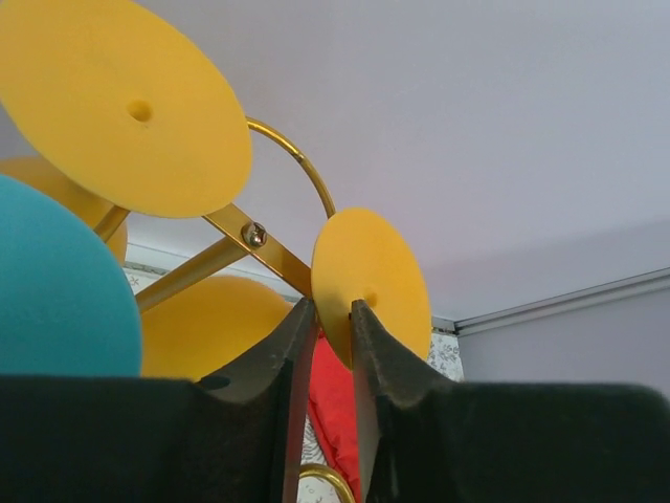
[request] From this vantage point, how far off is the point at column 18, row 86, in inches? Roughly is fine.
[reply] The point at column 18, row 86 sits about 4 in away.
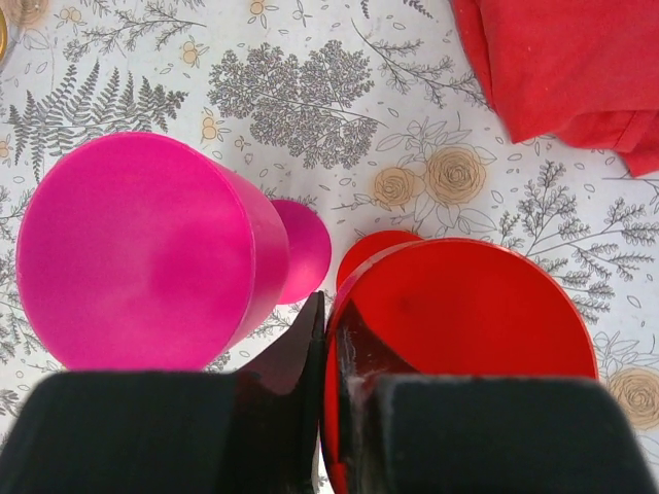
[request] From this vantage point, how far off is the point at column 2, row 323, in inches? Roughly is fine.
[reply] The point at column 2, row 323 sits about 13 in away.
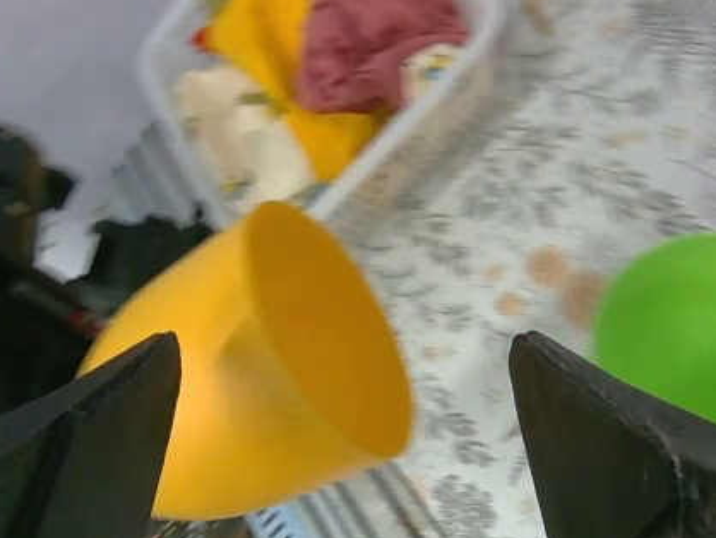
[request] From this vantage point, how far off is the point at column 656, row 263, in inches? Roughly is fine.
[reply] The point at column 656, row 263 sits about 11 in away.
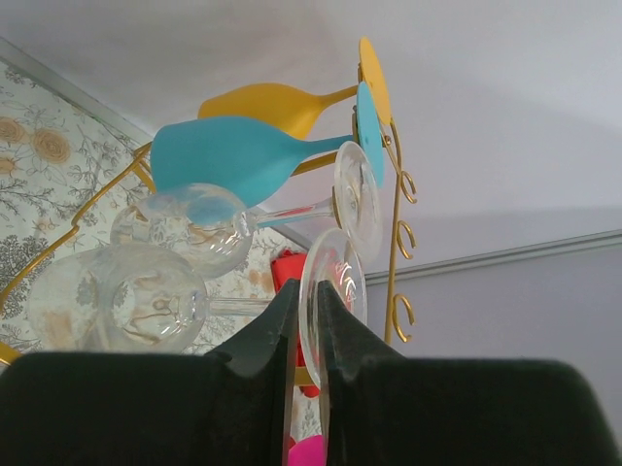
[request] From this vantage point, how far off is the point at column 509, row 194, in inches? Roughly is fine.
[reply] The point at column 509, row 194 sits about 29 in away.
